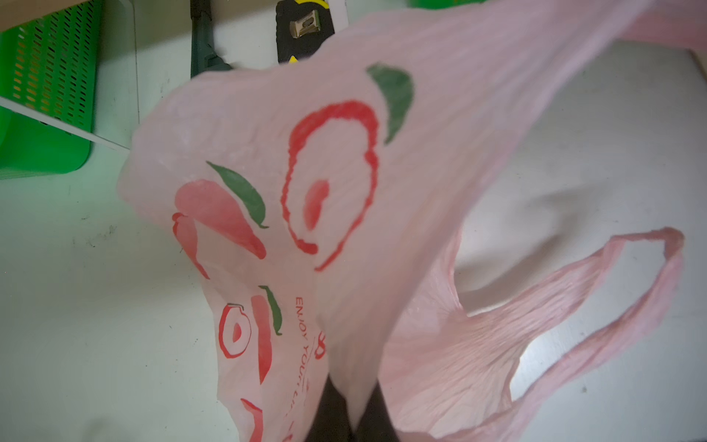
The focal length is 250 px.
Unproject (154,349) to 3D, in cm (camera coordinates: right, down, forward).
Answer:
(-22.7, 13.7, 28.1)

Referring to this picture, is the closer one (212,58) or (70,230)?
(212,58)

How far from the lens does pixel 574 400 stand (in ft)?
0.708

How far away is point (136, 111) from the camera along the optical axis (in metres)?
0.317

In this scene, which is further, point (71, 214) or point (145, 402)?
point (71, 214)

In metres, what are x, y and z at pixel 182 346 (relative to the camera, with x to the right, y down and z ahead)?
(-0.192, 0.131, 0.276)

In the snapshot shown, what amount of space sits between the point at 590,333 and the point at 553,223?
95 millimetres

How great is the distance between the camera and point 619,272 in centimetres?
22.0

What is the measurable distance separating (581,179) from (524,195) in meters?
0.052

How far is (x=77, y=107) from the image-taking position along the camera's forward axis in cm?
30.4

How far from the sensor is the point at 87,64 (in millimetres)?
316

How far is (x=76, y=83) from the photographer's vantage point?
303mm

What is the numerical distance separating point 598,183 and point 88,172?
1.905 ft

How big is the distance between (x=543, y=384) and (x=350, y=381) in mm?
243

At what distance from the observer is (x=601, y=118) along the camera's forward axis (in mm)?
235

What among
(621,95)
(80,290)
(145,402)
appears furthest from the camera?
(80,290)

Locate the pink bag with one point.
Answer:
(345, 192)

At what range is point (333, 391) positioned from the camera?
7.0 centimetres
